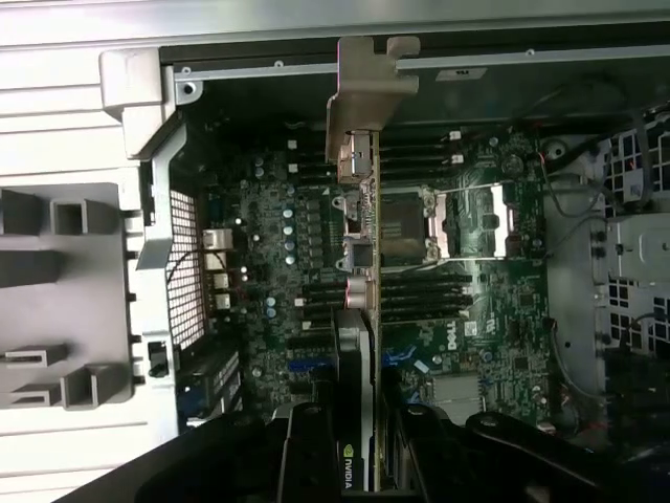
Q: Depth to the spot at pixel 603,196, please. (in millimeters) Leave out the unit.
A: 385
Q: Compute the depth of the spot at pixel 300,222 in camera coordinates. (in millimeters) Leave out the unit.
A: 371
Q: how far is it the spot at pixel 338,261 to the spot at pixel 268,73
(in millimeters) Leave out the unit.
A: 185
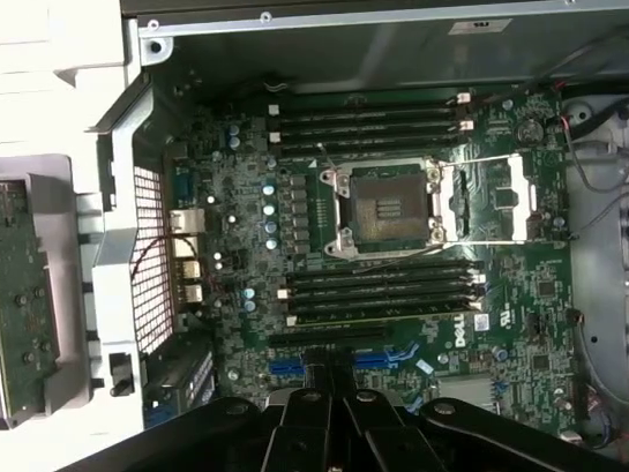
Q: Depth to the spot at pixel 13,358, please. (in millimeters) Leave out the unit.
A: 296
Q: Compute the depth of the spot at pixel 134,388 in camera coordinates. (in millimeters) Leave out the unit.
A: 203
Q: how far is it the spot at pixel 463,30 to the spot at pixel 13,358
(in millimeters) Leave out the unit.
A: 345
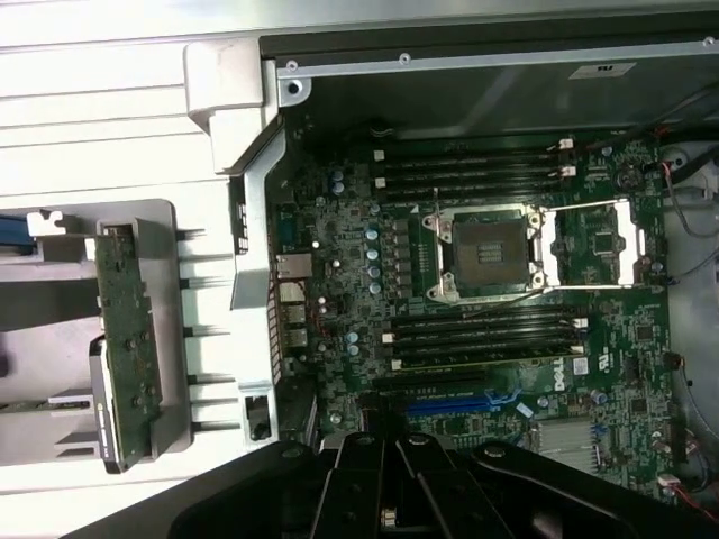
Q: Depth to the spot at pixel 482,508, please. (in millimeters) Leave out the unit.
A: 78
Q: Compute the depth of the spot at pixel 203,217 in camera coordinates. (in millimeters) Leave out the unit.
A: 360
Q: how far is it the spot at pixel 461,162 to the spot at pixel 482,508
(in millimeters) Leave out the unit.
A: 301
